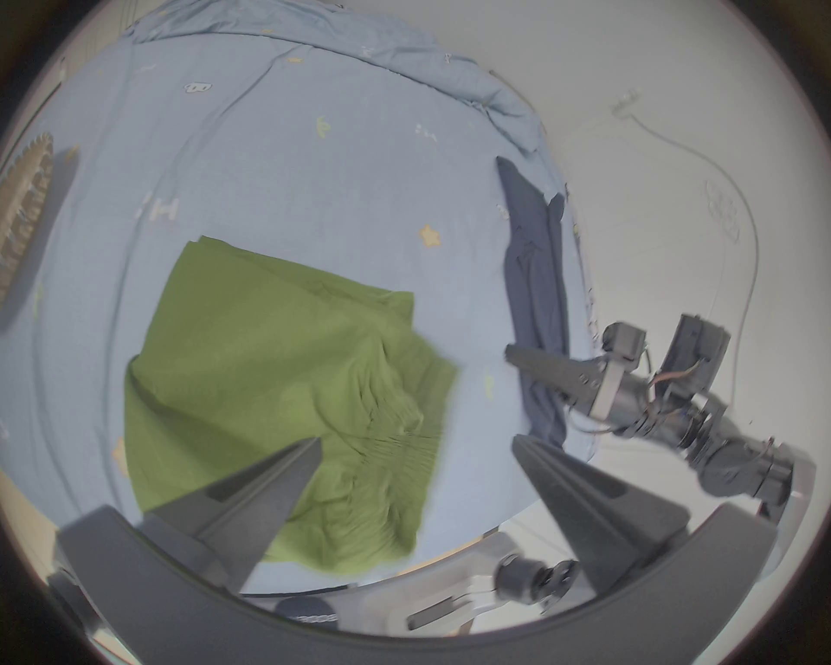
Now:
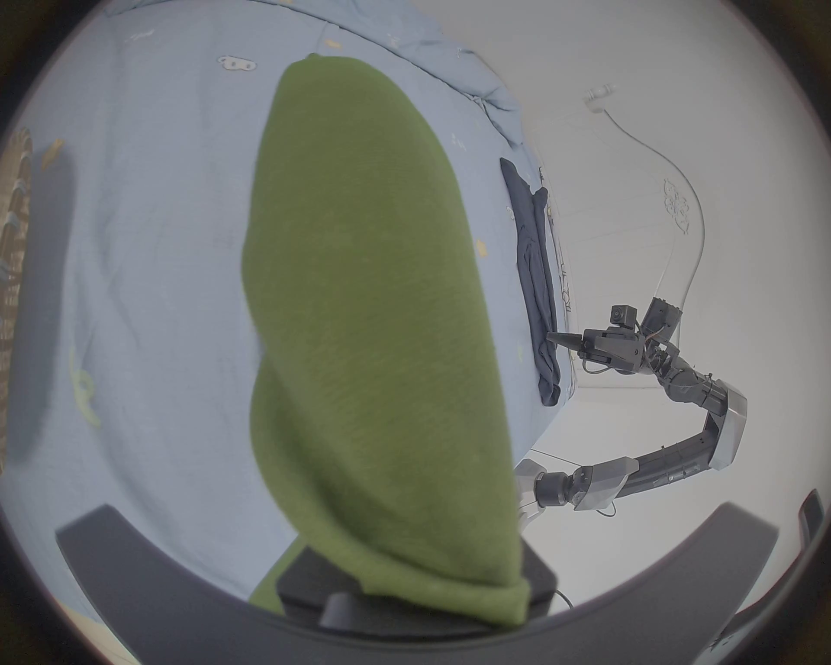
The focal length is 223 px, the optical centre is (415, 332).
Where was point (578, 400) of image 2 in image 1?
[600, 464]
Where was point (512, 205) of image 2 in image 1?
[507, 204]
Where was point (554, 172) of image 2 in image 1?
[584, 187]
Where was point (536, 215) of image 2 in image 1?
[550, 225]
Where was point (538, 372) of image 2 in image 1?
[528, 419]
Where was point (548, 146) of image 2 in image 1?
[576, 162]
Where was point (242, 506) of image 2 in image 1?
[81, 414]
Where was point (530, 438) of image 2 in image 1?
[503, 509]
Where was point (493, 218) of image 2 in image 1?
[464, 210]
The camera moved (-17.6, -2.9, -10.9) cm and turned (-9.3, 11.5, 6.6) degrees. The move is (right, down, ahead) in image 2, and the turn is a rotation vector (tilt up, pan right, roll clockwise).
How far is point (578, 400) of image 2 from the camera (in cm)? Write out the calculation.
Match in image 1: (600, 464)
Lens distortion: too large to triangulate
Estimated depth: about 77.5 cm
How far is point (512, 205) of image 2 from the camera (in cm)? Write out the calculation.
Match in image 1: (507, 204)
Lens distortion: too large to triangulate
Estimated depth: about 51.9 cm
